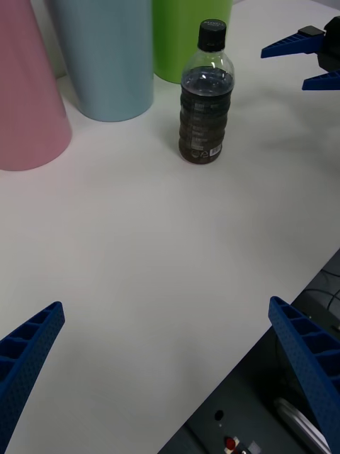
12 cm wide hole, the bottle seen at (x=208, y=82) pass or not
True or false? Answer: True
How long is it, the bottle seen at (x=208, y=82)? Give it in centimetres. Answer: 18.1 cm
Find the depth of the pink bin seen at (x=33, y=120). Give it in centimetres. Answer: 38.3 cm
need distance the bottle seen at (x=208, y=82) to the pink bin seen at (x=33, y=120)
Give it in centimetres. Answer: 24.2 cm
